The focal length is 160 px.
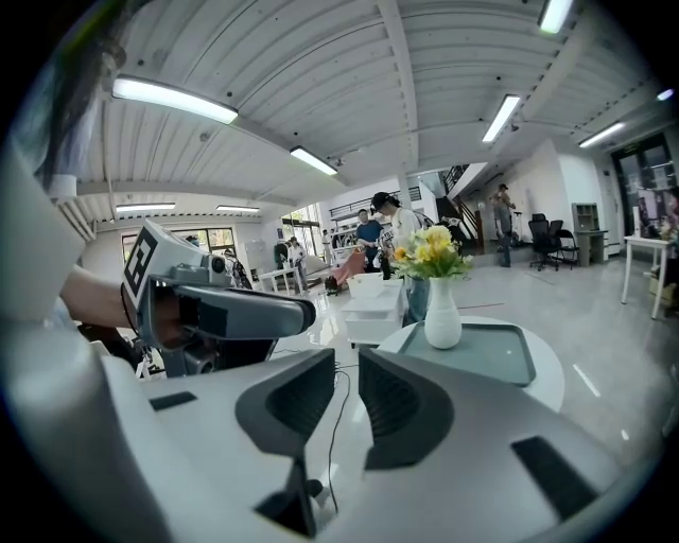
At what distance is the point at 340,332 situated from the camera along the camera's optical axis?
1.95 m

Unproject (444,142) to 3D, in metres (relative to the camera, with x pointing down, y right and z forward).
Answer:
(-2.708, 2.107, 2.538)

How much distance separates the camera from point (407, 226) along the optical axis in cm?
136.2

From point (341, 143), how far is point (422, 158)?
87.45 inches

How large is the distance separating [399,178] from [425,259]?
421.5cm

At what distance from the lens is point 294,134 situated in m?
1.98

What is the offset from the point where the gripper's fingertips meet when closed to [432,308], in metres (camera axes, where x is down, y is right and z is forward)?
(0.051, 0.245, 0.291)

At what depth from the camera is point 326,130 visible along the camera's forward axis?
2059 mm

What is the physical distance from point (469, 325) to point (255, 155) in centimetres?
342.8

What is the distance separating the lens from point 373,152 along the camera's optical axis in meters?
2.90

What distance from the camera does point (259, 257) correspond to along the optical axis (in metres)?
5.38

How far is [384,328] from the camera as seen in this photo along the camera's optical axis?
135.9cm

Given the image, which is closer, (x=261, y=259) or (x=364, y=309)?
(x=364, y=309)

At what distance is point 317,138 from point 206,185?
8.269 feet

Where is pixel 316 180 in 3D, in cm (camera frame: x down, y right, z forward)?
(-234.8, -73.6, 386.4)

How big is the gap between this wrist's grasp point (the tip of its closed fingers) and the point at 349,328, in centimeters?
146.8

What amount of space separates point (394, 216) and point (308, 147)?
223.4 cm

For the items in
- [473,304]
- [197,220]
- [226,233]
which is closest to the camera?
[473,304]

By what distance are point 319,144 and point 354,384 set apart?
3.40 metres

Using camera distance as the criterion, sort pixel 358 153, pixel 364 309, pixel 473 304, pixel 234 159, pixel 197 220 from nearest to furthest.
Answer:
pixel 364 309 < pixel 473 304 < pixel 234 159 < pixel 358 153 < pixel 197 220

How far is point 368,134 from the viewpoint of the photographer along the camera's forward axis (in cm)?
228.1

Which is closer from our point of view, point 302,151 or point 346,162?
point 302,151

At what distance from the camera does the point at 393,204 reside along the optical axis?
57.12 inches

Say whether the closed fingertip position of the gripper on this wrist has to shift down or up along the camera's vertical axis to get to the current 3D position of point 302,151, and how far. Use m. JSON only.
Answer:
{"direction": "up", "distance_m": 1.797}

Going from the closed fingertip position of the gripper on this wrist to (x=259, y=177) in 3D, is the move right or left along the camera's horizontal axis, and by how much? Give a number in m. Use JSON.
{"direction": "left", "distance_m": 1.867}

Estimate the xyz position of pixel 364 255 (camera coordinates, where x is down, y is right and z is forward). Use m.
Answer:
(-0.313, 0.416, 3.334)

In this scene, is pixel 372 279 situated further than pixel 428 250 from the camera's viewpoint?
Yes
